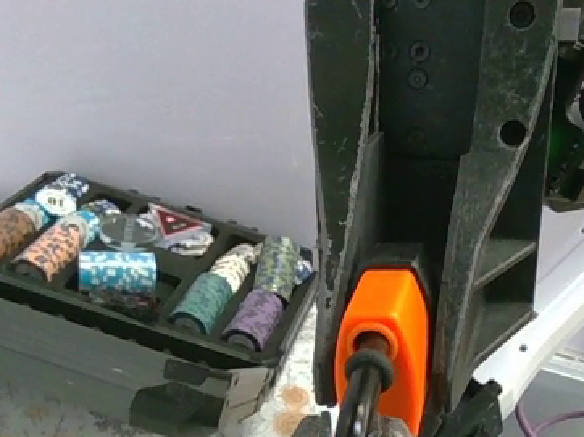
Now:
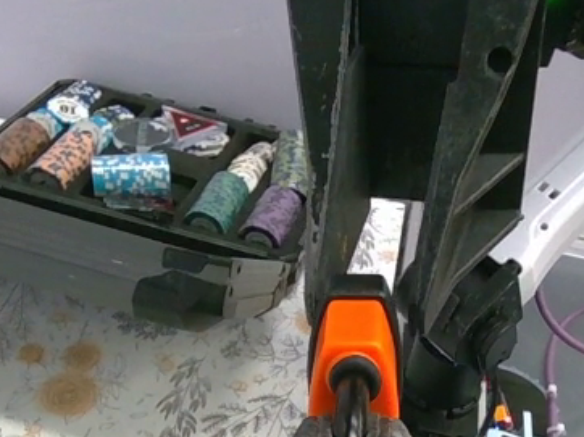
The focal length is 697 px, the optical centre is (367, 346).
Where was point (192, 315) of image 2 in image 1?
[188, 426]
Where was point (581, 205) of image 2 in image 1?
[559, 332]
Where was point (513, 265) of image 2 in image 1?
[494, 386]
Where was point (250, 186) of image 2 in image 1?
[234, 287]
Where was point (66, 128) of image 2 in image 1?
[54, 220]
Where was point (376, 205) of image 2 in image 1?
hidden
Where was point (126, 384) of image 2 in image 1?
out of view
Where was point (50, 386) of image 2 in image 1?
out of view
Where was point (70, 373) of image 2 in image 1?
out of view
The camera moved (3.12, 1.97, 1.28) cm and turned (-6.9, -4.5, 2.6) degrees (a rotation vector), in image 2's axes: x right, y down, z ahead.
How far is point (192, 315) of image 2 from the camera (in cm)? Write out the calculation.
In image 1: (188, 426)
Lens distortion: small
Without the rotation = (188, 426) rotated by (6.9, 4.5, -2.6) degrees = (248, 348)
Parallax in x = 248 - 192 = 56 px
Pixels from centre = 248 - 367 = -119 px
Depth = (focal length · move right - pixels from centre · move ahead) / parallax = (697 · 3.12 - (-119) · 1.28) / 56 = (2174.64 - (-152.32)) / 56 = 2326.96 / 56 = 41.6 cm
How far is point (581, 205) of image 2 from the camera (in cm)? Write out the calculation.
In image 1: (559, 332)
Lens distortion: small
Without the rotation = (559, 332) rotated by (6.9, 4.5, -2.6) degrees = (619, 236)
Parallax in x = 619 - 581 = 38 px
Pixels from centre = 619 - 367 = 252 px
Depth = (focal length · move right - pixels from centre · move ahead) / parallax = (697 · 3.12 - 252 · 1.28) / 38 = (2174.64 - 322.56) / 38 = 1852.08 / 38 = 48.7 cm
